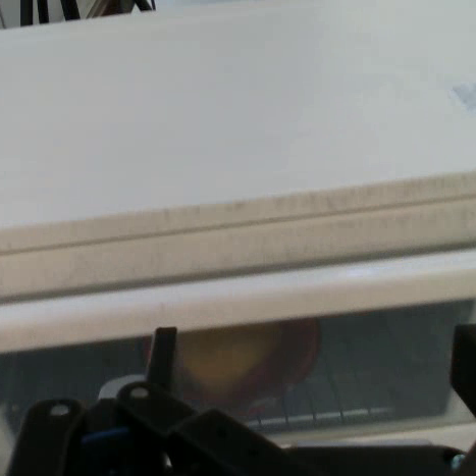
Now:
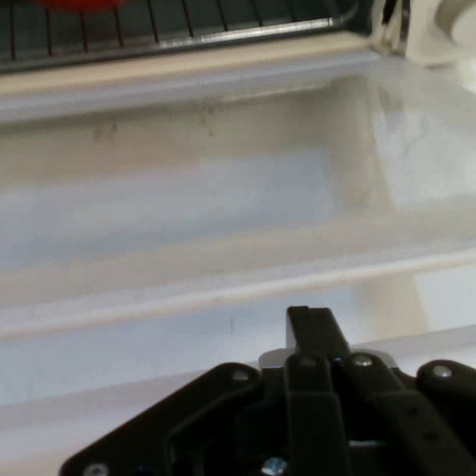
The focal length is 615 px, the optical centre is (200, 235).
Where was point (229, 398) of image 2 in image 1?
moved
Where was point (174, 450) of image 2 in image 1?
on the gripper
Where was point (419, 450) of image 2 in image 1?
on the gripper
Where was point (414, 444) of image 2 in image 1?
on the gripper
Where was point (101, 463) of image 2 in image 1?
on the gripper
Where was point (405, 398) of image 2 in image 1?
on the gripper
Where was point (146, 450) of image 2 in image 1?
on the gripper
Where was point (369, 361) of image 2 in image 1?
on the gripper
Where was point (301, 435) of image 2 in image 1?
on the gripper
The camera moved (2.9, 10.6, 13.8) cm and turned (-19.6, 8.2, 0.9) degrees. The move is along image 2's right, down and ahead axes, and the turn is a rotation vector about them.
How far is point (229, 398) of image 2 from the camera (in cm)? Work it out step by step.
Same point in image 1: it moved, so can't triangulate
Depth by eye: about 12.6 cm
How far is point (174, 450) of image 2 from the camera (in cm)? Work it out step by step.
Same point in image 1: it moves with the camera, so can't triangulate
Depth by eye: about 11.4 cm
